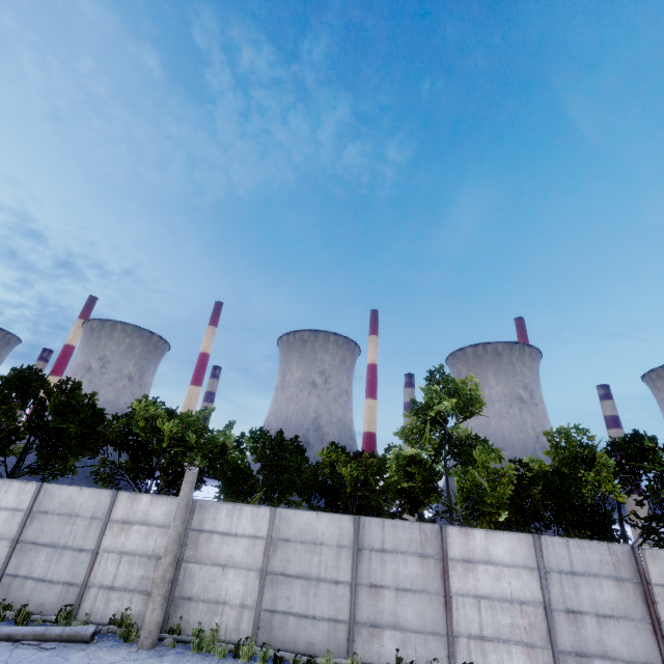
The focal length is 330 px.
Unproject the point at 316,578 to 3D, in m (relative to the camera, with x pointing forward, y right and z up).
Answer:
(10.59, -0.48, -7.86)

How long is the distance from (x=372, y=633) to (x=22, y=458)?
2005 cm

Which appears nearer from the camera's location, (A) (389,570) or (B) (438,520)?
(A) (389,570)

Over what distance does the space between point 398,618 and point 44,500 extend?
42.7 ft

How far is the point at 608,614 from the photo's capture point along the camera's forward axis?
975cm

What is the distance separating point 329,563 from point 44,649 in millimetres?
7766

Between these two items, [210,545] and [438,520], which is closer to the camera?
[210,545]

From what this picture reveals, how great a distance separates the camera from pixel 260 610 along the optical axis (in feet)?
33.8

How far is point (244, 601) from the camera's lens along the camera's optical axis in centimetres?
1044

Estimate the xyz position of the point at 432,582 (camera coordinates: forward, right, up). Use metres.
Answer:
(10.44, 3.15, -7.88)

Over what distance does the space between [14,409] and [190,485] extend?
12.9m

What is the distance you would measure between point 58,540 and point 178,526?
4899mm

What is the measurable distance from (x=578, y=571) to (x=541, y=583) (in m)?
1.22

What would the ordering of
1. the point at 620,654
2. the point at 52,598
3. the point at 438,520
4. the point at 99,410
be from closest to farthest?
the point at 620,654, the point at 52,598, the point at 99,410, the point at 438,520

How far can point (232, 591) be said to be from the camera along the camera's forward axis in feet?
34.7

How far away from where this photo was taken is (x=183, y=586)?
10711 millimetres

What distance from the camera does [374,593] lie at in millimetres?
10383

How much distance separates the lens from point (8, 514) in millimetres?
12016

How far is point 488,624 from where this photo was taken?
986 cm

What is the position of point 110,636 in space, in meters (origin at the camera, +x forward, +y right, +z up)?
(9.77, -6.52, -8.96)

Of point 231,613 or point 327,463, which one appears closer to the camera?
point 231,613

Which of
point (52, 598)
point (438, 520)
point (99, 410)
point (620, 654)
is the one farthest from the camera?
point (438, 520)

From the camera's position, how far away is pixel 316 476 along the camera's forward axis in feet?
49.0
